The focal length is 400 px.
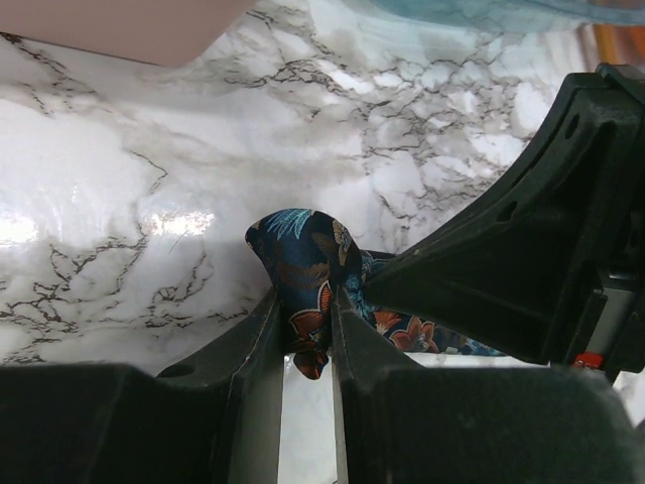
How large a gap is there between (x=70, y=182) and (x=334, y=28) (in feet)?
0.505

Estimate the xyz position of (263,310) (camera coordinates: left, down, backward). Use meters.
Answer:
(0.018, 0.019, -0.118)

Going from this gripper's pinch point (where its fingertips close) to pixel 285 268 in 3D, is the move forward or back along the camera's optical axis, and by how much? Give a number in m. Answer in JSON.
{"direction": "back", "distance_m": 0.028}

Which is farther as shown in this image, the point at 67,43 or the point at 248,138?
the point at 248,138

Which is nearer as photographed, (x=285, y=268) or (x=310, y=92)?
(x=285, y=268)

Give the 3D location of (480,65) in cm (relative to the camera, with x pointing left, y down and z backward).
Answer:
(-11.8, -13.9, -29.9)

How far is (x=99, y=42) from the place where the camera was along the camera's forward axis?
0.133 meters

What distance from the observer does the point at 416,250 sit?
174 millimetres

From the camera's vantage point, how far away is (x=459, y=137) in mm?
275

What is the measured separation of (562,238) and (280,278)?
94mm

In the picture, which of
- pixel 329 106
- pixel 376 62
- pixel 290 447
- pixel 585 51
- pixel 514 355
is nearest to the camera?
pixel 514 355

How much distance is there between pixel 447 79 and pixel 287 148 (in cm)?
14.9

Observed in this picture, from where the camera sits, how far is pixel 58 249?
0.132m

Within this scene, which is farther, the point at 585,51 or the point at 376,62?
the point at 585,51

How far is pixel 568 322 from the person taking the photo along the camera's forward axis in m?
0.138

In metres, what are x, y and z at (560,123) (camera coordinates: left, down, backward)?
(-0.079, -0.041, -0.130)

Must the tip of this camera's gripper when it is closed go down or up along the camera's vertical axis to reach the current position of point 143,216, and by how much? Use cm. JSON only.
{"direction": "up", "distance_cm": 3.0}

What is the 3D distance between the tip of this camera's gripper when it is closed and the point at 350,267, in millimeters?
19

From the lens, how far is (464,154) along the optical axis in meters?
0.277

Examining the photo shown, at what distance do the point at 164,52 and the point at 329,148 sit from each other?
0.292 ft

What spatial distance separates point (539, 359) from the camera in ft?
0.498

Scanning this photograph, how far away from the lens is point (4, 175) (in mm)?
125

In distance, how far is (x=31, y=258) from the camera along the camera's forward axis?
0.128m

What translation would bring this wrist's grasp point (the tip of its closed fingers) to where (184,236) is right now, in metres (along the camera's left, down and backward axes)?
(0.050, -0.023, -0.009)

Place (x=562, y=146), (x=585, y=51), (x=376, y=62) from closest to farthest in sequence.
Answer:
(x=562, y=146) < (x=376, y=62) < (x=585, y=51)

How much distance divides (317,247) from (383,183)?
0.373ft

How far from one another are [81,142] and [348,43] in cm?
14.8
